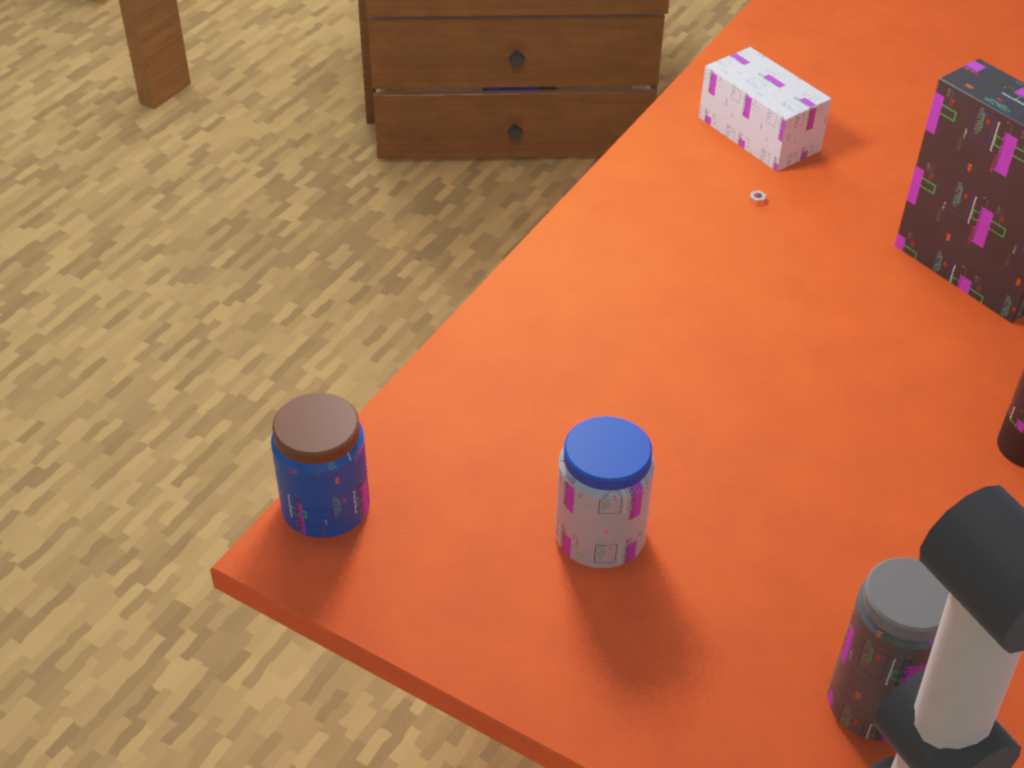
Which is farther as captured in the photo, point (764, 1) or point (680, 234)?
point (764, 1)

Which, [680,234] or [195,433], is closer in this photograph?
[680,234]

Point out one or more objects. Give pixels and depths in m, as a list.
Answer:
- jar [604, 491]: 1.141 m

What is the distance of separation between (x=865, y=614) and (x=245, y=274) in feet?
5.314

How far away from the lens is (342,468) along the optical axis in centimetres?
117.2

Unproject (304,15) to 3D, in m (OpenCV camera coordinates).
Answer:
(-0.452, -0.802, 3.039)

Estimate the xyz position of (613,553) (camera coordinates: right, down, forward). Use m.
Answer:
(0.087, 0.145, 1.192)

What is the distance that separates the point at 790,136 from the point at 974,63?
0.817 feet

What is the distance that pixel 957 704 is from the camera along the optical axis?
34.54 inches

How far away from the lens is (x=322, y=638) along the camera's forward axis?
1.175 meters

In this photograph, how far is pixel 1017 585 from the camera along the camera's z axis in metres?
0.769

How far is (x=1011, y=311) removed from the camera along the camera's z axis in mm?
1437

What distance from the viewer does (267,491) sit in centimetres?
207.6

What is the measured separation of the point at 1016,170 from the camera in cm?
135.4

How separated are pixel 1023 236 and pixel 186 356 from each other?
4.510ft

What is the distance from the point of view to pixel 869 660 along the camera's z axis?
40.60 inches

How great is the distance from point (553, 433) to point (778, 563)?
24.6cm

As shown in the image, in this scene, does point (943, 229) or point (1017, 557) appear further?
point (943, 229)
